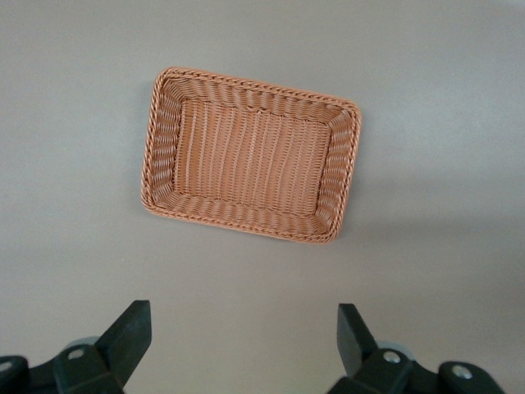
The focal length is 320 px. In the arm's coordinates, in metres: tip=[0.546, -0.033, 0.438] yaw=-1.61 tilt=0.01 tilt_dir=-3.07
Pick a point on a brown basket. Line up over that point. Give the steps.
Brown basket: at (252, 156)
Spot straight below the gripper: (259, 212)
Gap right in the image: about -0.011 m
Gap up in the image: about 0.101 m
Image right, in the arm's axes = (cos(yaw), sin(yaw)) = (cos(-1.61), sin(-1.61)) = (-0.039, -0.999)
Image up, in the arm's axes = (-sin(yaw), cos(yaw)) = (0.999, -0.039)
Move = gap right * image right + gap up * image up = -0.011 * (-0.039, -0.999) + 0.101 * (0.999, -0.039) = (0.101, 0.007) m
Goal = tip + move = (0.546, -0.033) + (0.101, 0.007) = (0.647, -0.026) m
Distance to move = sqrt(0.101^2 + 0.007^2) = 0.101 m
Lined up before the move (within 0.02 m)? 0.101 >= 0.02, so no
